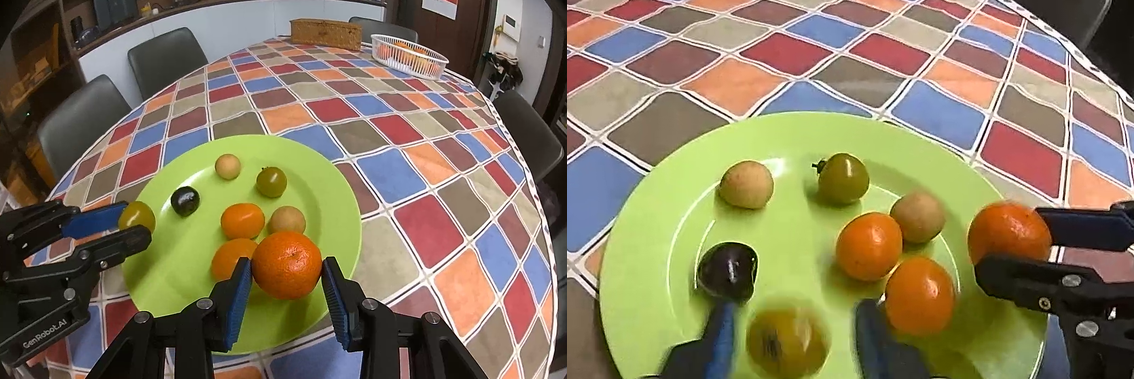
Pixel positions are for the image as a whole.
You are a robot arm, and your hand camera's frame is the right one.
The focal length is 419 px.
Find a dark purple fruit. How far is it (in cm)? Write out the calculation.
Position in the image: (728, 272)
Edges: (698, 266), (754, 276)
Apparent size = √((754 − 698)² + (276 − 266)²) = 57 px
True size ≈ 2.6 cm
Depth = focal length × true size ÷ apparent size = 419 × 2.6 ÷ 57 = 19.1 cm
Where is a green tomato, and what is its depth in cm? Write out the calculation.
Position in the image: (842, 178)
Edges: (816, 182), (870, 176)
Apparent size = √((870 − 816)² + (182 − 176)²) = 54 px
True size ≈ 2.9 cm
Depth = focal length × true size ÷ apparent size = 419 × 2.9 ÷ 54 = 22.5 cm
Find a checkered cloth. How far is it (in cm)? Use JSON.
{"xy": [637, 53], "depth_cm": 36.3}
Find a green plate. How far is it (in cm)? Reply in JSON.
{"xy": [657, 286], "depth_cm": 18.2}
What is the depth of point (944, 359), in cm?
17.1
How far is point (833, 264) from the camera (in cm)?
20.9
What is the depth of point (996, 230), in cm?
16.5
